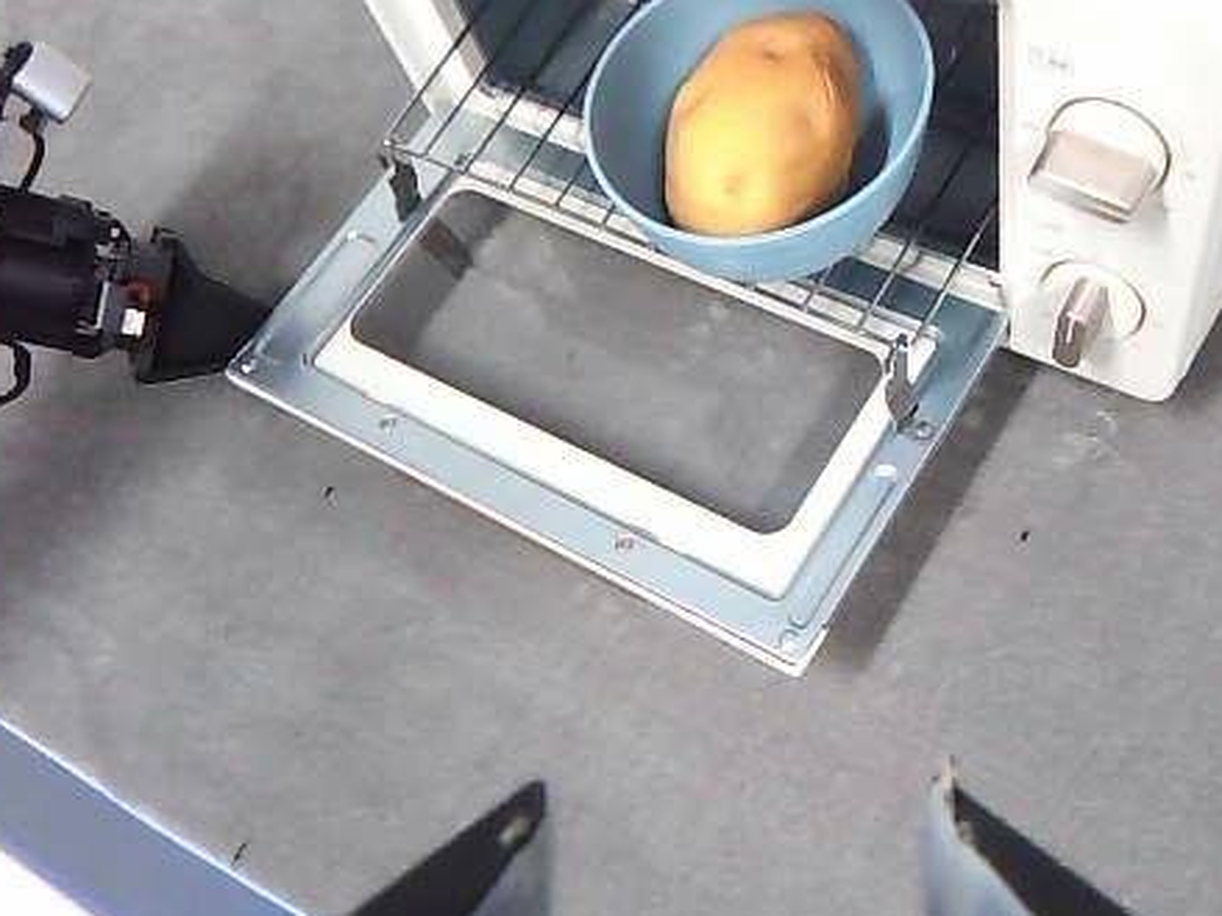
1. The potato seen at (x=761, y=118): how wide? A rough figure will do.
The real-world width of the potato seen at (x=761, y=118) is close to 6cm.
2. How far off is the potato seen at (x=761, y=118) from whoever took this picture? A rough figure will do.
From where the picture was taken, the potato seen at (x=761, y=118) is about 41cm away.
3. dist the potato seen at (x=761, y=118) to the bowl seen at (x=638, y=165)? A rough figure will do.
A string stretched from the potato seen at (x=761, y=118) to the bowl seen at (x=638, y=165) would measure 6cm.
